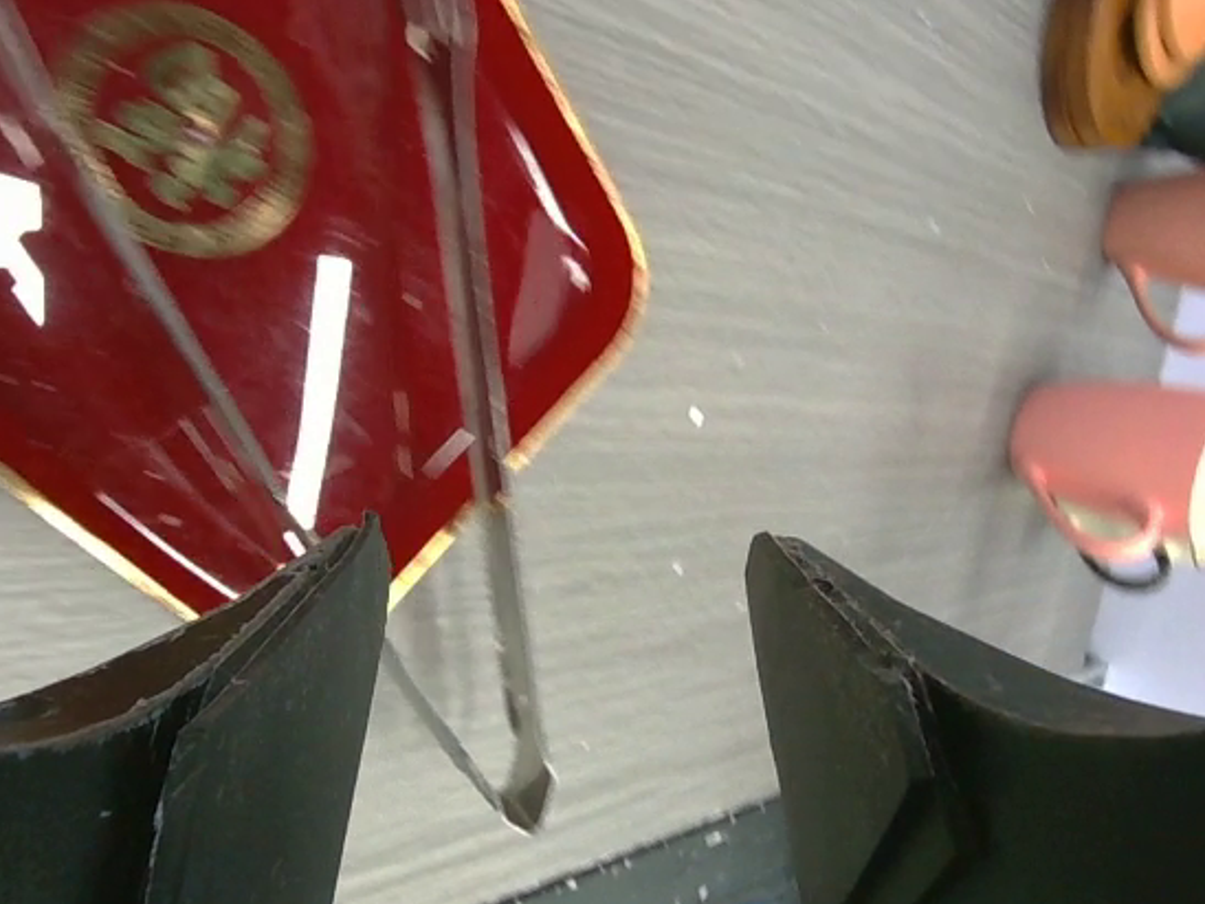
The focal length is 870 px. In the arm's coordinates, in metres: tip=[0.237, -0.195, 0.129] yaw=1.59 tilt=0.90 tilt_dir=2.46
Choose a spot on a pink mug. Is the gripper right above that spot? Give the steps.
Pink mug: at (1133, 467)
Spot straight below the gripper: (306, 439)
Error right in the image ≈ 0.413 m
Error up in the image ≈ -0.060 m
Image right, in the arm's axes = (cos(yaw), sin(yaw)) = (cos(1.59), sin(1.59)) = (-0.019, 1.000)
Image up, in the arm's axes = (-sin(yaw), cos(yaw)) = (-1.000, -0.019)
Move = error right × image right + error up × image up = 0.413 × (-0.019, 1.000) + (-0.060) × (-1.000, -0.019) = (0.052, 0.414) m
Target = tip + move = (0.237, -0.195) + (0.052, 0.414) = (0.289, 0.219) m
Length of the move = √(0.052² + 0.414²) = 0.417 m
Lined up (within 0.02 m)? 0.417 ≥ 0.02, so no
